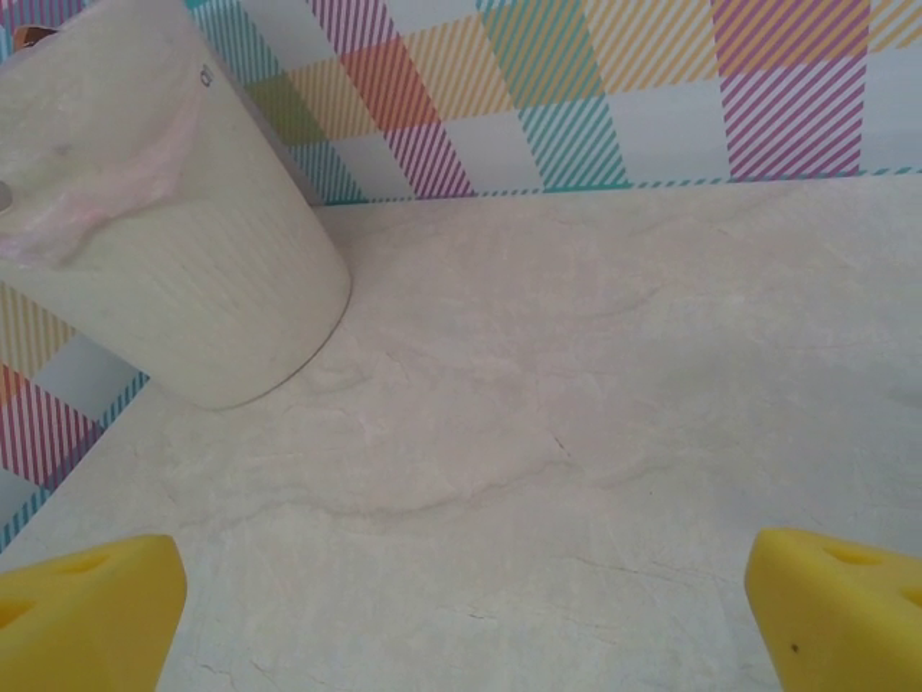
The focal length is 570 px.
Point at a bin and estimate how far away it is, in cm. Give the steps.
Location: (188, 260)
Opposite edges: (34, 47), (253, 398)
Size in pixels = sqrt((253 - 34)**2 + (398 - 47)**2) = 414 px
True size ~ 30.6 cm
Distance from the camera = focal length * true size / size in pixels = 570 * 30.6 / 414 = 42.1 cm
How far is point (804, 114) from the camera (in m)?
0.399
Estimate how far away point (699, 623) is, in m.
0.266
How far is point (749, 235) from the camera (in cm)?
40.4
